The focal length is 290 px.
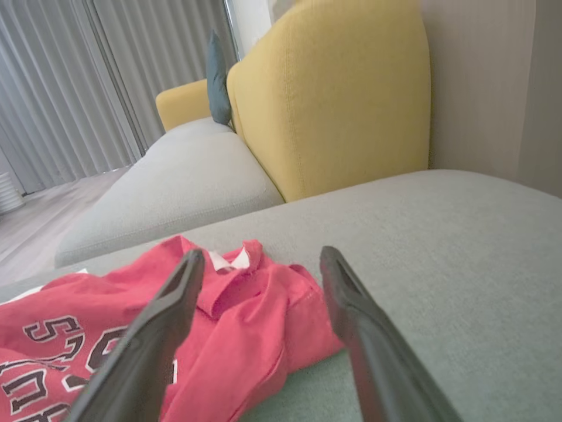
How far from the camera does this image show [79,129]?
3.29 metres

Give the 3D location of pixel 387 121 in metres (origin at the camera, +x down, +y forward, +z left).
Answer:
(-0.170, 0.583, -0.204)

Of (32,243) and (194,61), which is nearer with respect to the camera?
(32,243)

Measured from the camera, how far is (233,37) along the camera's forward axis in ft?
11.05

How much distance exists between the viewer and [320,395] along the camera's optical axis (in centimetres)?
17.9

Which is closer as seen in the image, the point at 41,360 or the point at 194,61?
the point at 41,360

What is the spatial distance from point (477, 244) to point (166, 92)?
3.00 metres

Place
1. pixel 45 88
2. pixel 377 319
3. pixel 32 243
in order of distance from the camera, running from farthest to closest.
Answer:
1. pixel 45 88
2. pixel 32 243
3. pixel 377 319

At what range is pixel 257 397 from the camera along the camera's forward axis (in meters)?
0.16

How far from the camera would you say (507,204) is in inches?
13.88

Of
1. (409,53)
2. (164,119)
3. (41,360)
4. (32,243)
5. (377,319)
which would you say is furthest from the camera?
(164,119)

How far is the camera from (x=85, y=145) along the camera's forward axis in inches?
132.71

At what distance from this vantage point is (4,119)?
307.7cm

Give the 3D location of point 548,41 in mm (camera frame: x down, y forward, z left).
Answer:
(-233, 419, -368)

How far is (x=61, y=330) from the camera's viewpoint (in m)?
0.23

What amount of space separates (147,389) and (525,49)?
23.07 inches

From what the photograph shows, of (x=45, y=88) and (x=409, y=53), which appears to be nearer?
(x=409, y=53)

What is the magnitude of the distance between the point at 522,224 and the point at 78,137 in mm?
4135

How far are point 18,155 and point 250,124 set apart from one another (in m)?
3.77

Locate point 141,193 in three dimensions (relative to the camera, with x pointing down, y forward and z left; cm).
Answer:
(-4.8, 74.9, 37.3)

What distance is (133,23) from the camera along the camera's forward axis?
3.11 m

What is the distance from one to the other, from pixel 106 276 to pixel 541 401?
1.168ft

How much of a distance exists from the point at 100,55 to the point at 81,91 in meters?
0.45
